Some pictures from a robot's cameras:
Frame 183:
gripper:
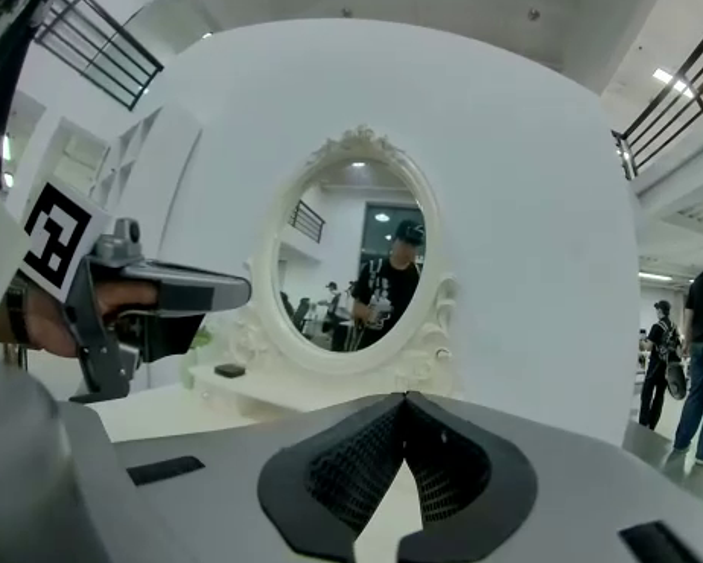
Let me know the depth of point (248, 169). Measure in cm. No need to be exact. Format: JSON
{"result_cm": 77}
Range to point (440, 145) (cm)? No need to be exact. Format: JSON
{"result_cm": 57}
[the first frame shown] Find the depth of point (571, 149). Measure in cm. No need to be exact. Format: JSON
{"result_cm": 45}
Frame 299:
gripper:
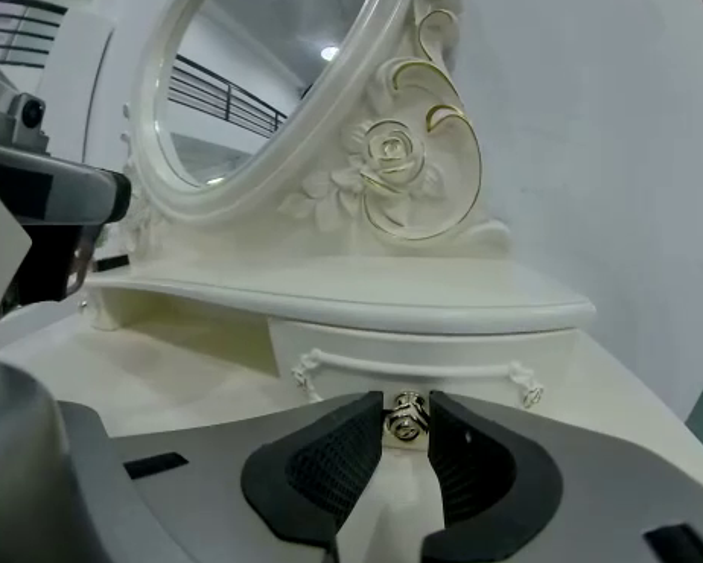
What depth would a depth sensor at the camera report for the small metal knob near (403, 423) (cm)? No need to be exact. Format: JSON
{"result_cm": 10}
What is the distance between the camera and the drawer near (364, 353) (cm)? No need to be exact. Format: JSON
{"result_cm": 11}
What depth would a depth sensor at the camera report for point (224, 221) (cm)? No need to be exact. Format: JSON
{"result_cm": 28}
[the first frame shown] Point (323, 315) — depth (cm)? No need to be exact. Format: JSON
{"result_cm": 63}
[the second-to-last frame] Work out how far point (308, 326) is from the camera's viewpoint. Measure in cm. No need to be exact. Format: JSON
{"result_cm": 64}
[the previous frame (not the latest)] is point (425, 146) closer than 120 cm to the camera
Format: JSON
{"result": true}
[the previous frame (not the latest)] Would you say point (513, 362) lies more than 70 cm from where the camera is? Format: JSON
{"result": false}
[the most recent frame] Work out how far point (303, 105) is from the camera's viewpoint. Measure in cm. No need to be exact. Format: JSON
{"result_cm": 20}
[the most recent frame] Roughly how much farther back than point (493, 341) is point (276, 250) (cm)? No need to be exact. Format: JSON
{"result_cm": 18}
